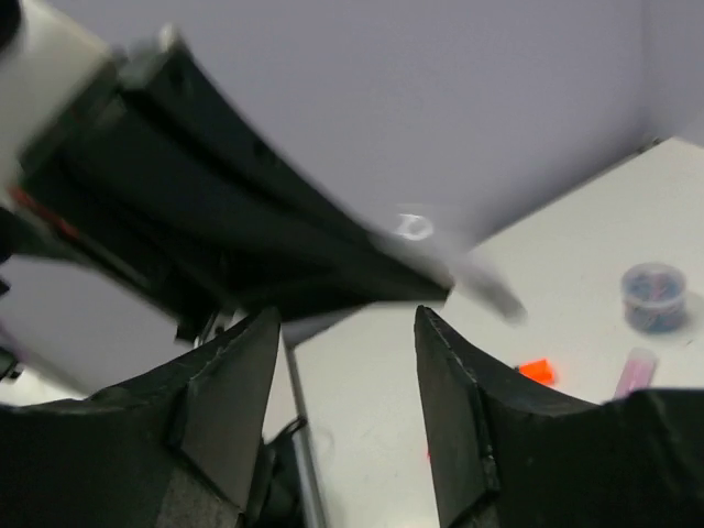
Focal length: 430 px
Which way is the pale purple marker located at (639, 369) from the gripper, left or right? Right, no doubt.
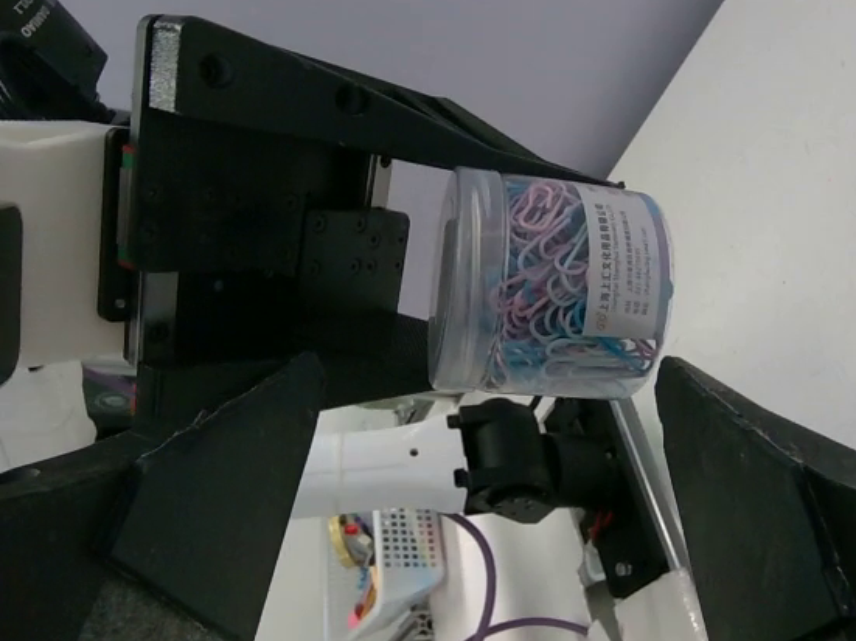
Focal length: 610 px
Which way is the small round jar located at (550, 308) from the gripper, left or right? Right, no doubt.
